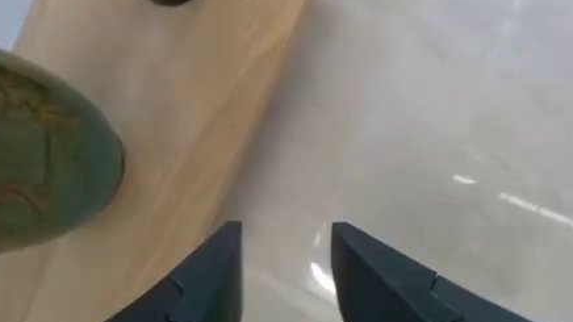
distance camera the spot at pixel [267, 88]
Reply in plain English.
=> Approximately 23.1 centimeters.
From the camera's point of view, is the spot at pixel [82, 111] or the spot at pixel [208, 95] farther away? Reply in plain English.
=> The spot at pixel [208, 95], by depth.
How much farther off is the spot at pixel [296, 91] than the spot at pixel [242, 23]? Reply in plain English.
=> 3.6 centimeters.
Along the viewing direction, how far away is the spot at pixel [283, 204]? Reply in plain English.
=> The camera is 26.9 centimeters from the spot at pixel [283, 204].
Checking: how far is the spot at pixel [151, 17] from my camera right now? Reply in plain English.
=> Looks like 26.1 centimeters.
